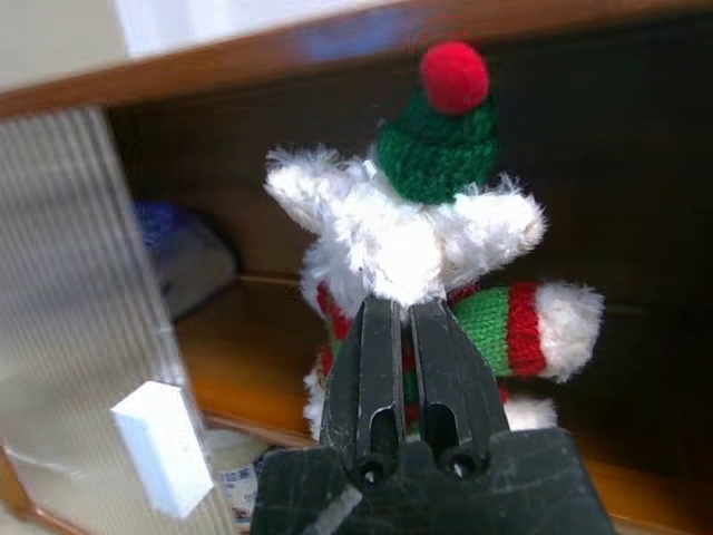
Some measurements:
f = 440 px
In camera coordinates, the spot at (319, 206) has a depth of 12 cm.
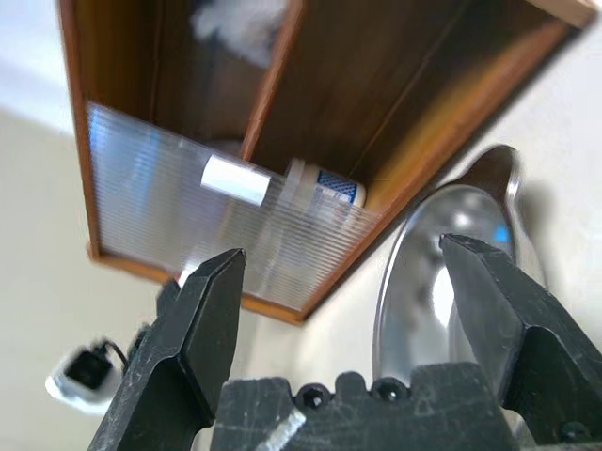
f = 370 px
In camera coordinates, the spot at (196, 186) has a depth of 38 cm.
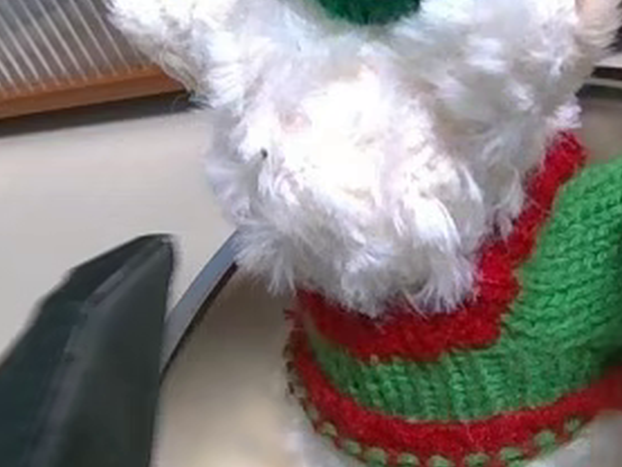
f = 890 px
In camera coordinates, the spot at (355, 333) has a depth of 14 cm.
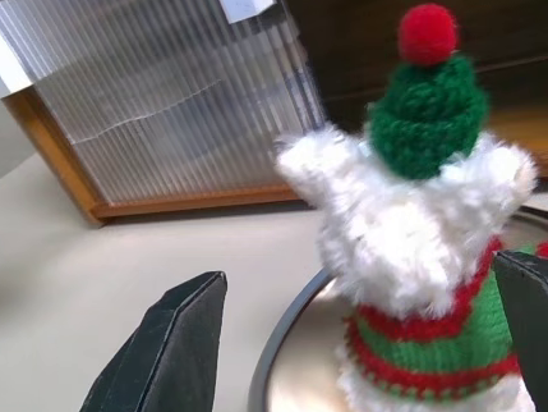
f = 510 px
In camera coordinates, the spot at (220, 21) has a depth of 30 cm.
